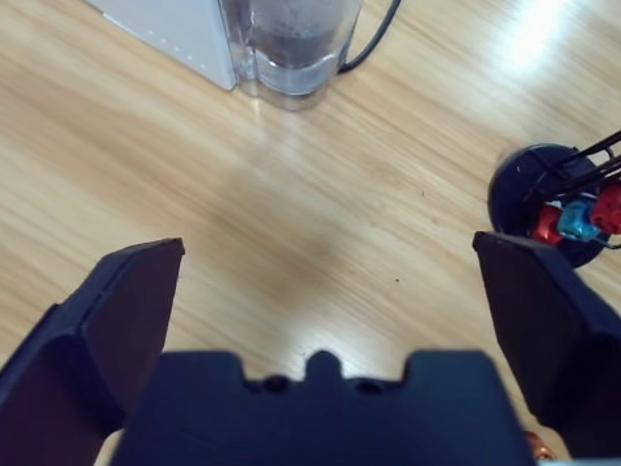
Pixel (180,193) is at a depth of 32 cm.
Pixel (256,239) is at a depth of 32 cm.
Pixel (361,175) is at a depth of 33 cm.
Pixel (200,148) is at a depth of 33 cm.
Pixel (30,130) is at a depth of 32 cm.
Pixel (491,158) is at a depth of 34 cm.
The segment joining pixel (200,148) and pixel (361,175) has a length of 14 cm.
Seen from the camera, pixel (99,429) lies at a depth of 8 cm.
